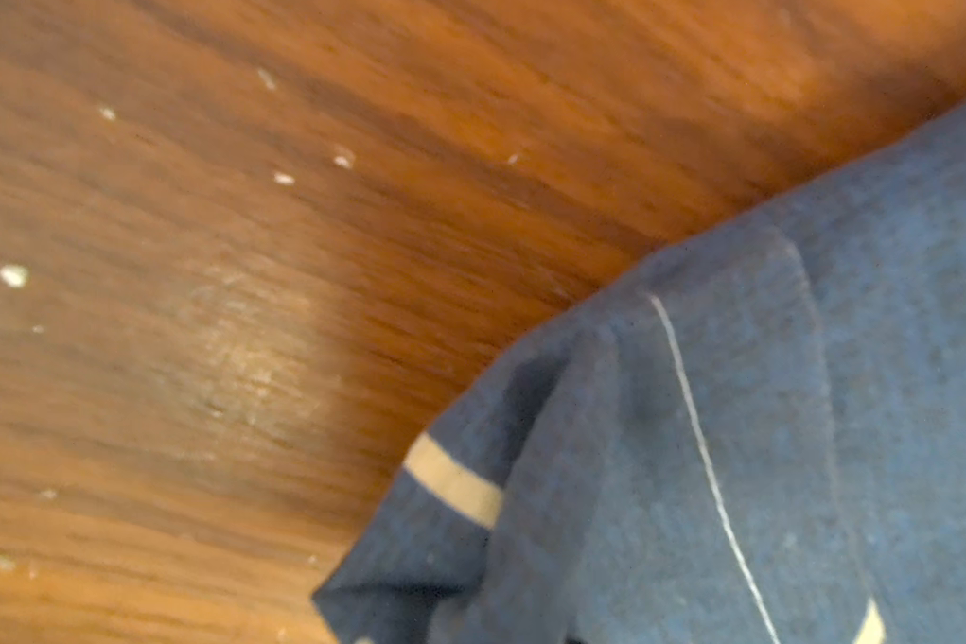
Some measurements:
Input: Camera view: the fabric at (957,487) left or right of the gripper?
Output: Right
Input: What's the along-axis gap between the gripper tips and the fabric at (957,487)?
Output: Roughly 1.0cm
